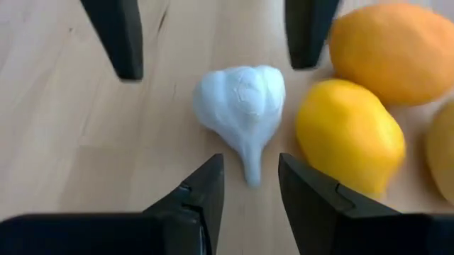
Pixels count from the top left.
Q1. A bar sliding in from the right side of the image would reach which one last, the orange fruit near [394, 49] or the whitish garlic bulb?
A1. The whitish garlic bulb.

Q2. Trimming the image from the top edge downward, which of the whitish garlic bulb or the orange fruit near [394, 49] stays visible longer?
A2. The whitish garlic bulb.

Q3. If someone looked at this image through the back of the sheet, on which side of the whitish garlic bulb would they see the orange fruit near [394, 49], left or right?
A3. Left.

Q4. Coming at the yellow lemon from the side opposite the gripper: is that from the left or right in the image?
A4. Right.

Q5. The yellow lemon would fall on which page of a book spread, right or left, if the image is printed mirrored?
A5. Left.

